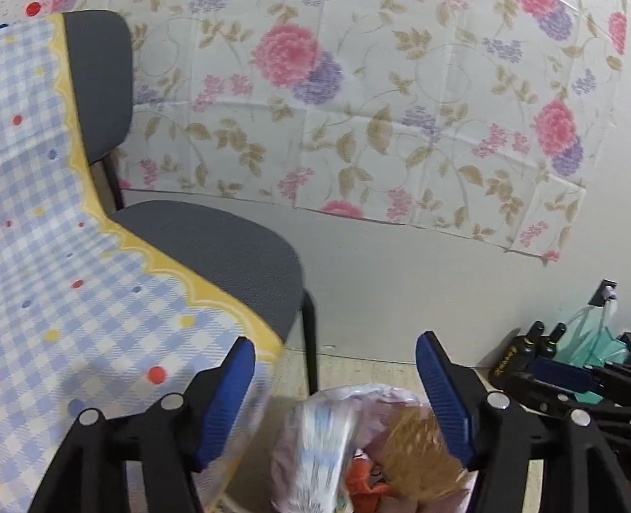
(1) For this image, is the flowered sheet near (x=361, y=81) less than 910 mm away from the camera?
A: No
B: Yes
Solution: B
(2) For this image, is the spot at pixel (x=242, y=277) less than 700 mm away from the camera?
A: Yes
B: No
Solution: A
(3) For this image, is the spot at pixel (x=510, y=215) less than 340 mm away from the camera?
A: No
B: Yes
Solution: A
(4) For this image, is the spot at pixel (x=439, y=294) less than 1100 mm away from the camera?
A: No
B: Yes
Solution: B
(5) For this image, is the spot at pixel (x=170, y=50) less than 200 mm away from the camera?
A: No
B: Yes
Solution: A
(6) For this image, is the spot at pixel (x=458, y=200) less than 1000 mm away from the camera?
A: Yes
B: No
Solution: A
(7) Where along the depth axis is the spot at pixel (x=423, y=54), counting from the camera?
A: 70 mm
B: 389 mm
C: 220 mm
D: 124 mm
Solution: B
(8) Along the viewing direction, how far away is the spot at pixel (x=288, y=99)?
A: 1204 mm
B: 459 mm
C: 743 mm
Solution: B
